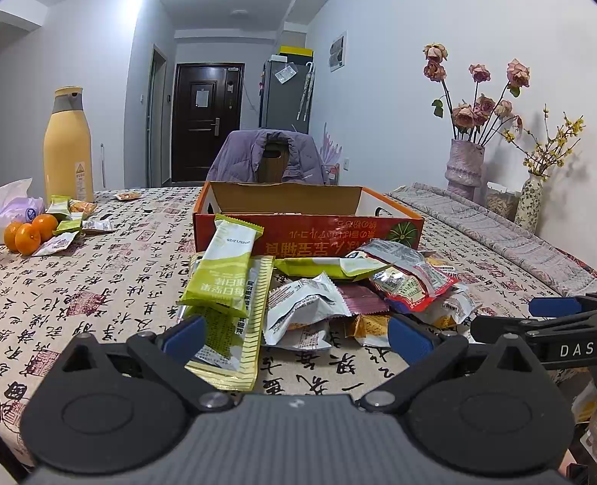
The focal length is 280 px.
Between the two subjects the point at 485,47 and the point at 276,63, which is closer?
the point at 485,47

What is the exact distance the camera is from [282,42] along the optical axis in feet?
10.810

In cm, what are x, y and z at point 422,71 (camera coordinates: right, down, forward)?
(62.7, -87.2, 115.8)

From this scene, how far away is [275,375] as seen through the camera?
0.200 m

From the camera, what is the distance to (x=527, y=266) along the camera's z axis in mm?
417

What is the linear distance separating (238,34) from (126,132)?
2721mm

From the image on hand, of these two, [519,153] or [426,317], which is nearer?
[426,317]

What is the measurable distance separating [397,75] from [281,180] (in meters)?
0.931

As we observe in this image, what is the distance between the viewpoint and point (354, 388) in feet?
0.632

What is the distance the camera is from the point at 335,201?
0.600m

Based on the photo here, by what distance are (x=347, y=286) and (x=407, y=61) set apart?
153.7cm

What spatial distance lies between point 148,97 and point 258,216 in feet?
11.974

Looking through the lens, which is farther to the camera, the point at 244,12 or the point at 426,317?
the point at 244,12

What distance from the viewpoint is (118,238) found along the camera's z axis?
0.412 m

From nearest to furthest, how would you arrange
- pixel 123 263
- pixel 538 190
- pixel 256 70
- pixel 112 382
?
pixel 112 382 < pixel 123 263 < pixel 538 190 < pixel 256 70

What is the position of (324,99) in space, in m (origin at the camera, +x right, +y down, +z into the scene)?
(0.262, -1.436, 2.592)

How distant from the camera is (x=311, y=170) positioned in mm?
1414

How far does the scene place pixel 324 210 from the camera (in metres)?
0.603

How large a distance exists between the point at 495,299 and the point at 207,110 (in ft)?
16.252

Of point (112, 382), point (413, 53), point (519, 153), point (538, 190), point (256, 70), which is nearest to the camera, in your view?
point (112, 382)

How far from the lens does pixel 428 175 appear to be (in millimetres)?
1223

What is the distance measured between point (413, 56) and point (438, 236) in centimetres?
121.8

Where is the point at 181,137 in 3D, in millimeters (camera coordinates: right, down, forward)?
(-1990, -1786, 4331)
